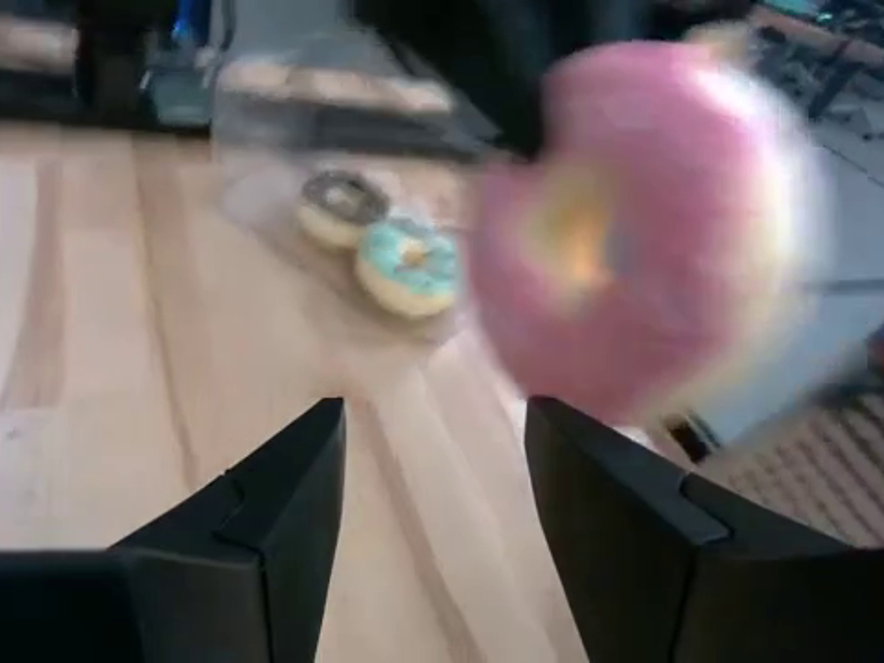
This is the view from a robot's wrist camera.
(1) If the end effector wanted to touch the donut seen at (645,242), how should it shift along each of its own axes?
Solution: Right by 3.7 centimeters / up by 3.1 centimeters / forward by 1.5 centimeters
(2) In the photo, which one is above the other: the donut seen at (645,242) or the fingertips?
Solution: The donut seen at (645,242)
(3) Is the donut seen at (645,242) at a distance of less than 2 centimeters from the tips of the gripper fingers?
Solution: No
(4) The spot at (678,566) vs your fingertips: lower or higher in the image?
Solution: Lower
